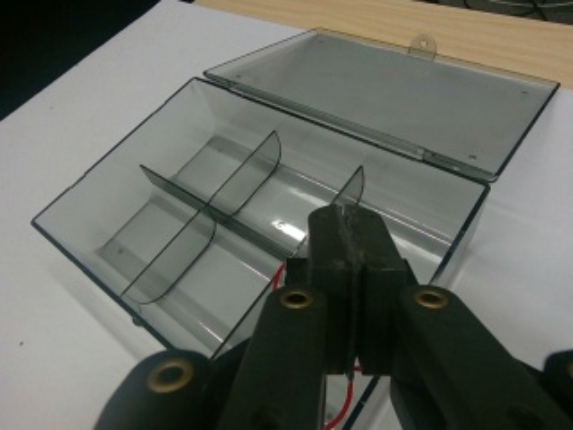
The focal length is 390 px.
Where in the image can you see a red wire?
(348,402)

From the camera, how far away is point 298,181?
231 mm

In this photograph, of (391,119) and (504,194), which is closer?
(504,194)

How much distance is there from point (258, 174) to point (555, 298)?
0.161 meters

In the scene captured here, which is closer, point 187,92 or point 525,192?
point 525,192

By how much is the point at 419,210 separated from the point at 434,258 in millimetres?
28

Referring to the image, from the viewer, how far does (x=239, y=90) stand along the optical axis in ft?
0.730

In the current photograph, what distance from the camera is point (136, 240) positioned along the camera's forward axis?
0.235m

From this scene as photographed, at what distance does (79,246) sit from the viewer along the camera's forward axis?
227 mm

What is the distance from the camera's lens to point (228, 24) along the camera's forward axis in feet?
1.176

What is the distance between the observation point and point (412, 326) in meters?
0.064

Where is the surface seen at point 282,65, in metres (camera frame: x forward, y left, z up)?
(0.289, 0.003, 0.111)

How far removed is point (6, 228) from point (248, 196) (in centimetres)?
17.3

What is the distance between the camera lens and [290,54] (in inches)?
11.81

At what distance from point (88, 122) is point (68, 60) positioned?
124mm

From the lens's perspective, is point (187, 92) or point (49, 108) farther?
point (49, 108)

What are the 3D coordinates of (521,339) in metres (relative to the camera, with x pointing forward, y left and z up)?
(0.157, -0.098, -0.052)

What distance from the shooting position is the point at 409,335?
0.065 meters
